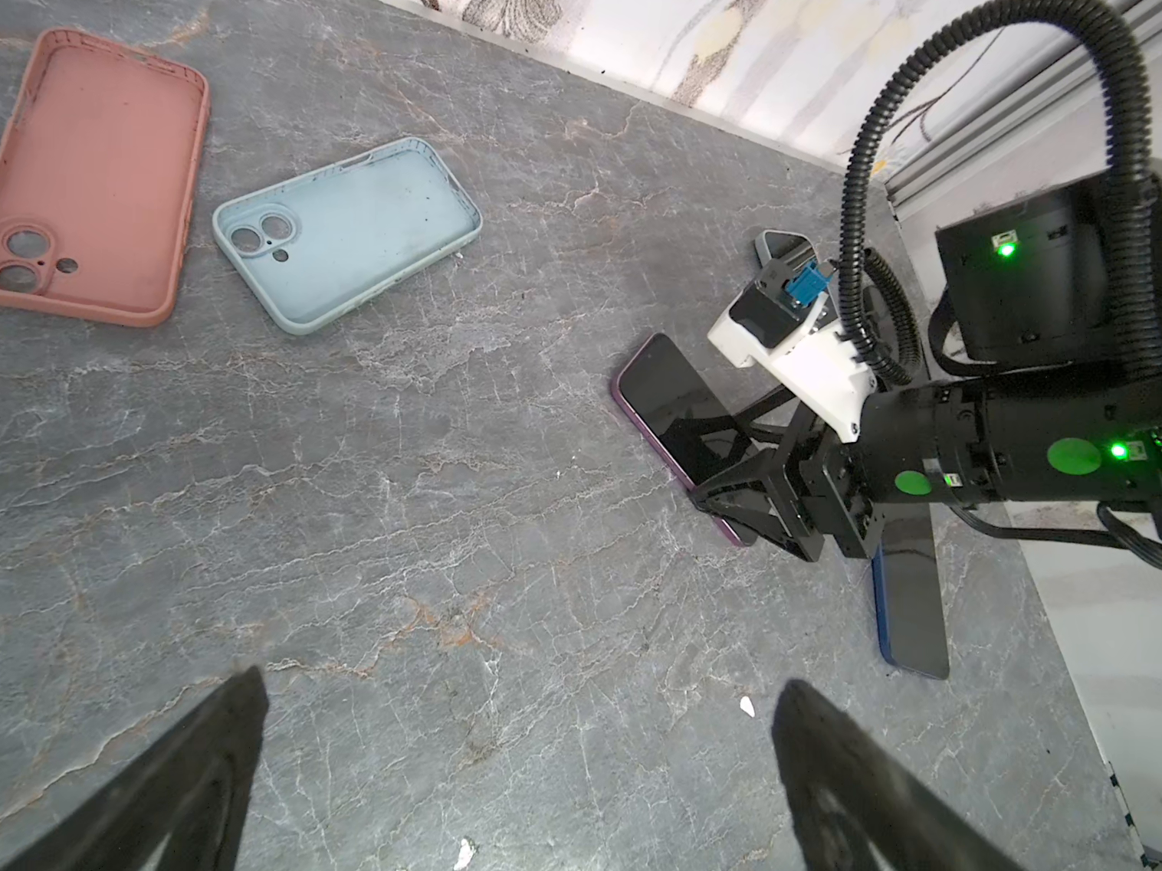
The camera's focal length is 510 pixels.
[request] how wide is the light blue case at <349, 233>, more than 6 inches?
[reply] no
[request] How far into the scene is the blue-edged phone at <910, 607>, counting from the camera?
[reply] 16.0 inches.
[request] Of the purple-edged phone at <675, 403> and the pink case at <83, 177>, which one is farther from the camera?
[reply] I think the purple-edged phone.
[request] Which sits closer to the camera, the bare grey marbled table at <323, 511> or the light blue case at <349, 233>, in this frame?
[reply] the bare grey marbled table
[request] How far apart are the purple-edged phone at <675, 403> and the pink case at <83, 177> in real space, point to point?
[reply] Around 14.2 inches.
[request] If I drew a straight line from the light blue case at <349, 233> to the blue-edged phone at <910, 607>, how long would it be?
[reply] 19.3 inches
